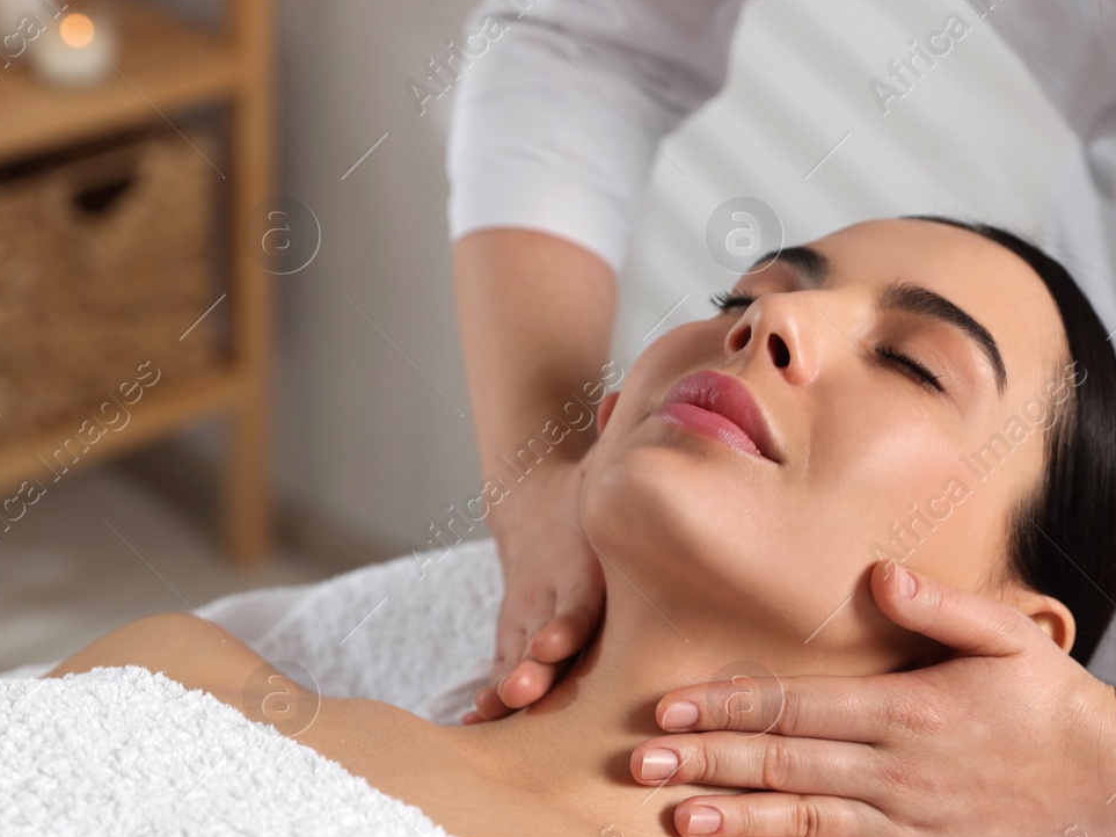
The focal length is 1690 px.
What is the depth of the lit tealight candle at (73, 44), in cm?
233.6
